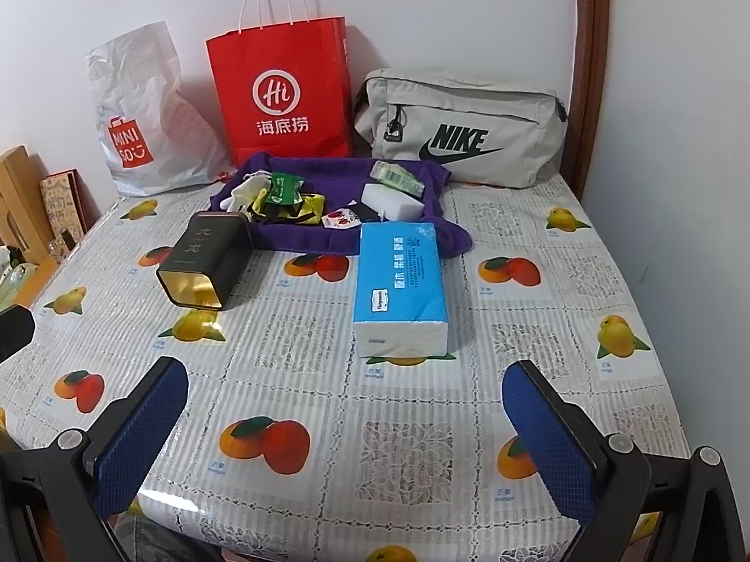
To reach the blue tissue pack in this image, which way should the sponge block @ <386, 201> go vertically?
down

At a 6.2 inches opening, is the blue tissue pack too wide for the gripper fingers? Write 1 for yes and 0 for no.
0

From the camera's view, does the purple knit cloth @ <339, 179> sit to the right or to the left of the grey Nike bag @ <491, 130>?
left

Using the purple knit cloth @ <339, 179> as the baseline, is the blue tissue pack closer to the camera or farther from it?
closer

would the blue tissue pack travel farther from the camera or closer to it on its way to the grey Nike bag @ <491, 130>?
farther

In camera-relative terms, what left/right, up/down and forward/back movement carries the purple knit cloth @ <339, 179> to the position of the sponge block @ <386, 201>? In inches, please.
2.7 inches right; 2.2 inches down; 4.9 inches back

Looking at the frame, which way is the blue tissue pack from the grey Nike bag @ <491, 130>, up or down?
down

